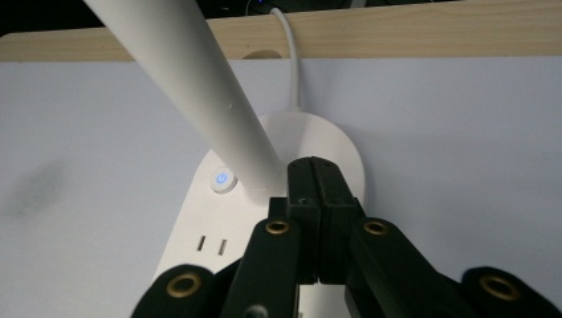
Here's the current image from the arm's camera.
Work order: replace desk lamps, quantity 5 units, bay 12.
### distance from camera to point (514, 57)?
18.8cm

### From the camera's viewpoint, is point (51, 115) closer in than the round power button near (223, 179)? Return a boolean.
False

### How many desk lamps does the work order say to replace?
The work order says to replace 5 units.

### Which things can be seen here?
Gripper, white device with a post, cable, pale surface, wooden edge

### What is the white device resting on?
A pale, flat surface

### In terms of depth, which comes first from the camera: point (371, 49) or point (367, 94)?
Point (367, 94)

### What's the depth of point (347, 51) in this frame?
25.0cm

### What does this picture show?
A dark gripper reaches over a white device with a slanted post, a power button and outlet slots, sitting on a pale surface.

